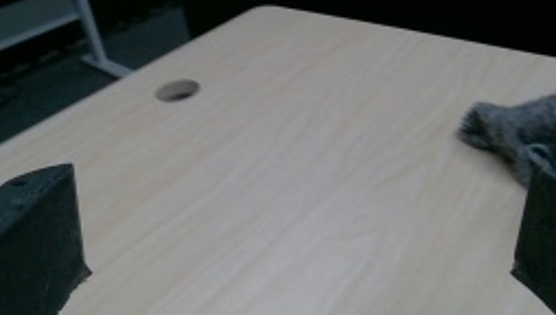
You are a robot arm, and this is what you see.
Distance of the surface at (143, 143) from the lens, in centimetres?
45.8 cm
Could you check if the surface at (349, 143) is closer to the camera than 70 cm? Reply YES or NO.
YES
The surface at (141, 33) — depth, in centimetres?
246.7 cm
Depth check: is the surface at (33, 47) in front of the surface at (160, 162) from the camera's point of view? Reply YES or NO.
NO
